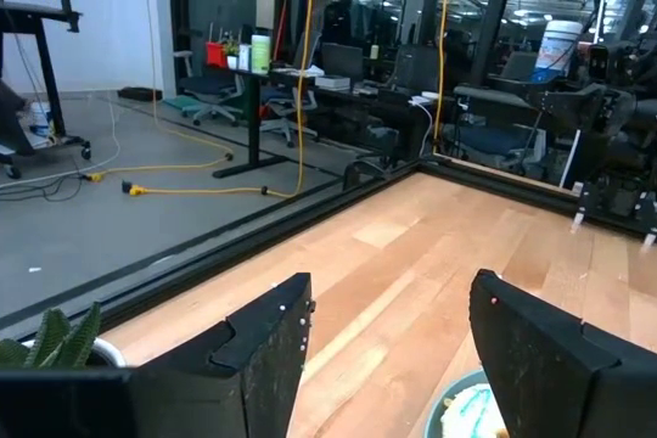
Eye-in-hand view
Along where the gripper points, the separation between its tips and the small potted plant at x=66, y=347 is 0.050 m.
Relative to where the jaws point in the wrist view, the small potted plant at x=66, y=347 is 0.058 m down.
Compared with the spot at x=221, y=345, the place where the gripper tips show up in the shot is higher.
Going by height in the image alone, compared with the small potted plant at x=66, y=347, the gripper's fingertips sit higher.
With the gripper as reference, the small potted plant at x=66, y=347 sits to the left.
